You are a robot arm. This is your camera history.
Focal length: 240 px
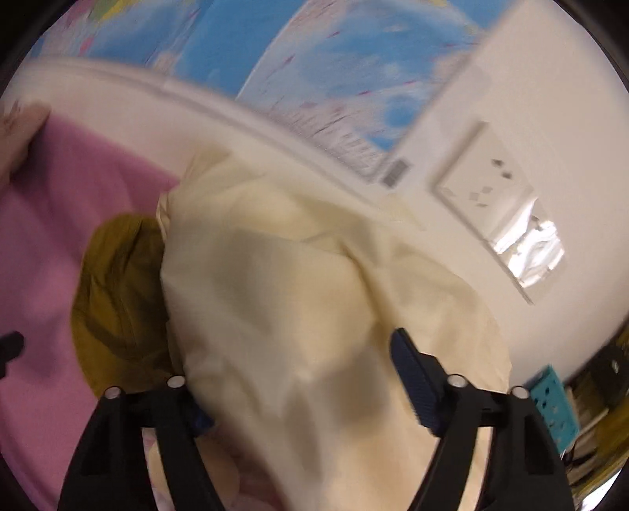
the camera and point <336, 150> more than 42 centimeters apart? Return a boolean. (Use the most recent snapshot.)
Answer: false
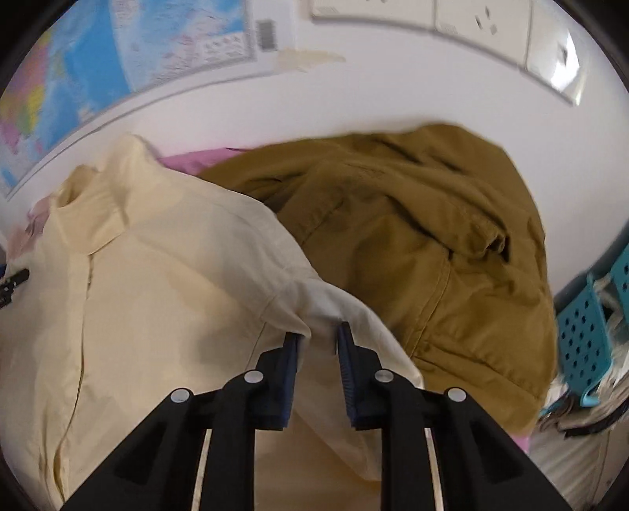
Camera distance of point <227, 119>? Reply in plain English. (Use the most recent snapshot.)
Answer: In camera coordinates, point <227, 119> has a depth of 20.9 centimeters.
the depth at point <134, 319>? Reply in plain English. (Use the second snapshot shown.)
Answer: Measured from the camera, point <134, 319> is 13.6 centimeters away.
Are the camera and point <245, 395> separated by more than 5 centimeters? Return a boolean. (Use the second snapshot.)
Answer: true
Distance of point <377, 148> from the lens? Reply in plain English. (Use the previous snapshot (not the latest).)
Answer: Point <377, 148> has a depth from the camera of 16.6 centimeters.
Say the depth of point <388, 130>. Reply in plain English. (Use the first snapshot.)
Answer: From where the picture was taken, point <388, 130> is about 15.6 centimeters away.
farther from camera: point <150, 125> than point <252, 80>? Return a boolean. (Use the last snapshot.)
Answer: true
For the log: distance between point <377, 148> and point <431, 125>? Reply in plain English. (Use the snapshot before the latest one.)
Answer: Taking depth into account, point <377, 148> and point <431, 125> are 5.0 centimeters apart.
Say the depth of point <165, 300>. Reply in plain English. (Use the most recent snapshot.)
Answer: The estimated depth of point <165, 300> from the camera is 13.9 centimeters.
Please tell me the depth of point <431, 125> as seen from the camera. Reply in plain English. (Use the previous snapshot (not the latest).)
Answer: The distance between the lens and point <431, 125> is 14.7 centimeters.
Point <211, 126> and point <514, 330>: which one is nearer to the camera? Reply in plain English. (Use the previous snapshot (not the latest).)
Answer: Of point <211, 126> and point <514, 330>, the one in front from the camera's view is point <211, 126>.
